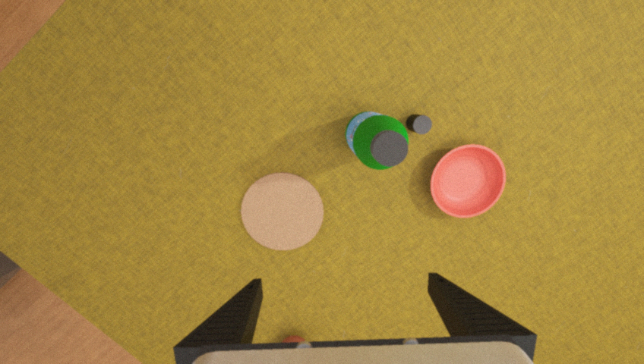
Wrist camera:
closer to camera: the coaster at (282, 211) or the bottle at (377, 139)? the bottle
Now determine: the cap at (418, 123) or the point at (284, 260), which is farther from the camera? the point at (284, 260)
Along the viewing direction, how far away is the point at (394, 115)? about 39.1 centimeters
Am I right that the point at (386, 292) is closer to the camera than the point at (285, 26), or not? no
So how far away from us is the bowl at (468, 180) in this picture? about 41.1 centimeters
What is the depth value of the point at (639, 16)? about 37.3 centimeters
